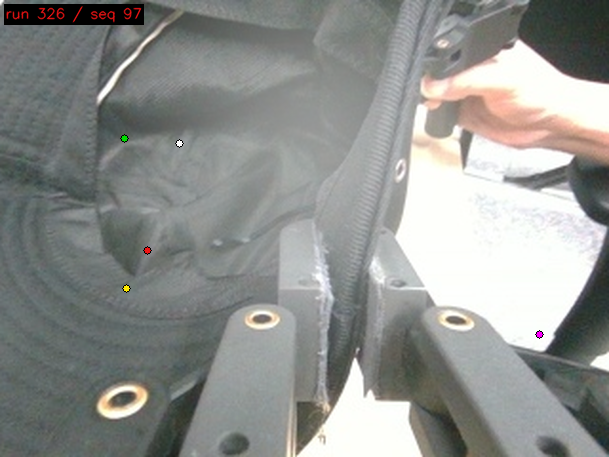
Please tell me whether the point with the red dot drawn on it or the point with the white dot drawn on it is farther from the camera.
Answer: point with the white dot drawn on it
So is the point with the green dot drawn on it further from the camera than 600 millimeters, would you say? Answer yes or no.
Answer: No
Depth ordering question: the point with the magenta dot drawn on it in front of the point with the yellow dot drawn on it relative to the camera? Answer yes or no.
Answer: No
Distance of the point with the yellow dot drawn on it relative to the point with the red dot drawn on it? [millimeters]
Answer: 27
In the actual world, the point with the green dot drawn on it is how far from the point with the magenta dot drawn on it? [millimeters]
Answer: 1092
